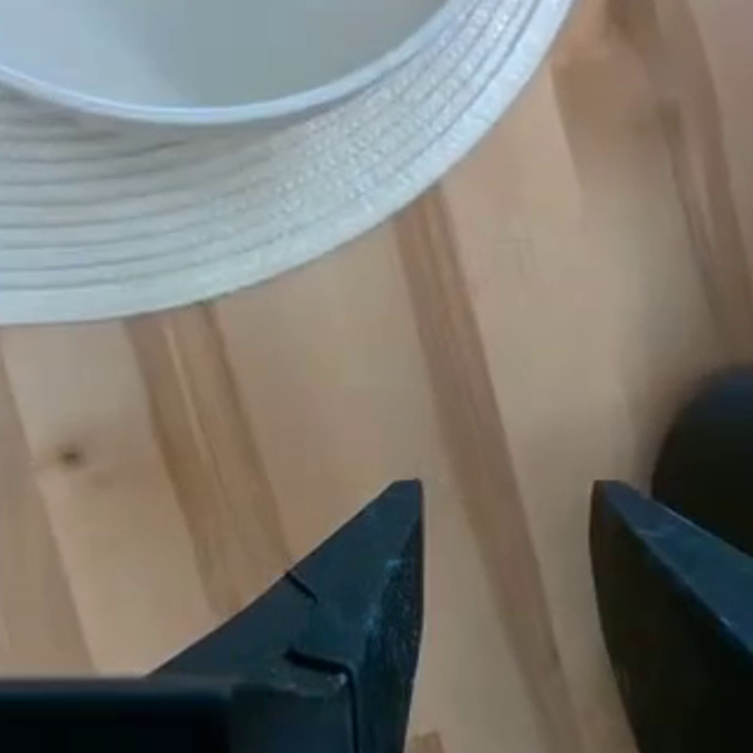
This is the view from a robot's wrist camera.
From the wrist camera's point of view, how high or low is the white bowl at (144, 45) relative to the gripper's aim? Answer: Up: 7.3 centimeters
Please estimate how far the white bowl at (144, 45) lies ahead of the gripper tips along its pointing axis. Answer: About 13.6 centimeters
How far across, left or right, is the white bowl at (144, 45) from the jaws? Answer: Left: 9.6 centimeters
